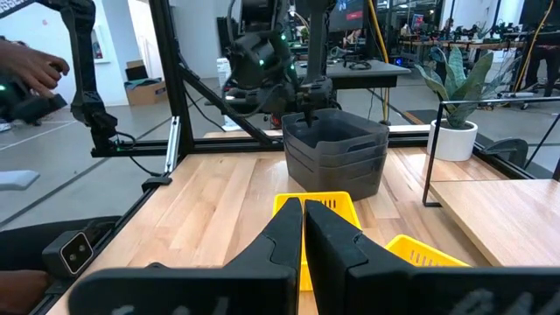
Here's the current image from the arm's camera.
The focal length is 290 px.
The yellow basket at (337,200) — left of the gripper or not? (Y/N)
N
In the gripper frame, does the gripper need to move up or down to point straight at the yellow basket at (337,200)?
down
